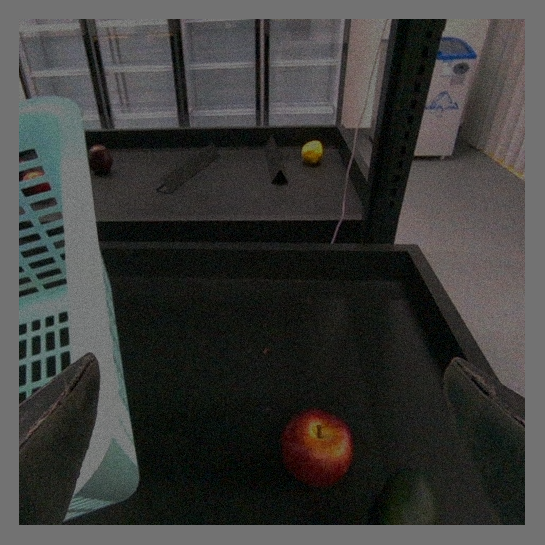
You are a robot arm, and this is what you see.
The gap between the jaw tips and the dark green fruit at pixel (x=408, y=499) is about 42.1 centimeters.
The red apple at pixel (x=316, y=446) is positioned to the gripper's right.
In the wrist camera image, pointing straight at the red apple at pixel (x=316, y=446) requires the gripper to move down.
